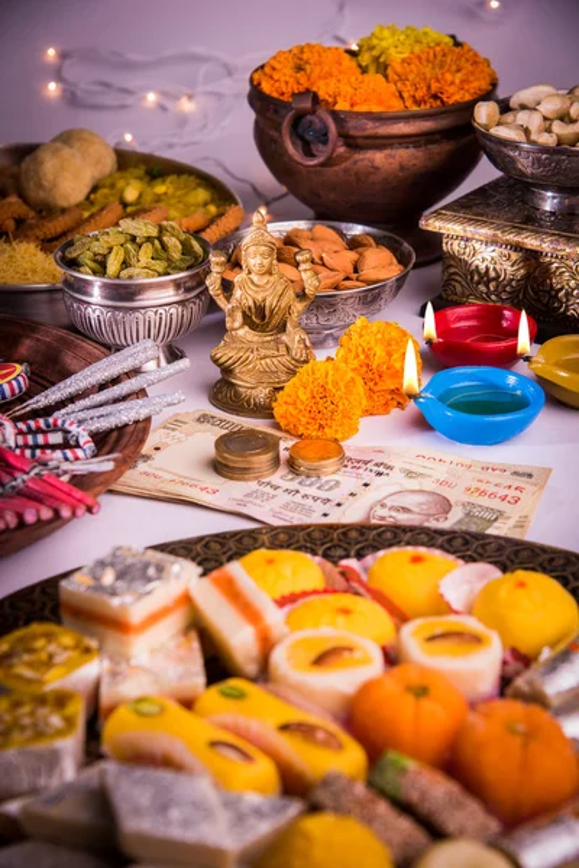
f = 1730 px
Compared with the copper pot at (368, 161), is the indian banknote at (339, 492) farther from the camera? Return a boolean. false
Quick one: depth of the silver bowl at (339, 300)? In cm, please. 81.3 centimetres
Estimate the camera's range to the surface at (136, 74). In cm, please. 120.4 centimetres
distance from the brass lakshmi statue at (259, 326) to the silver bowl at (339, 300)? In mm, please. 50 millimetres
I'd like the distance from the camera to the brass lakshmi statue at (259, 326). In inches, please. 30.8 inches
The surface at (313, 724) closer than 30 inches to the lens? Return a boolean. true
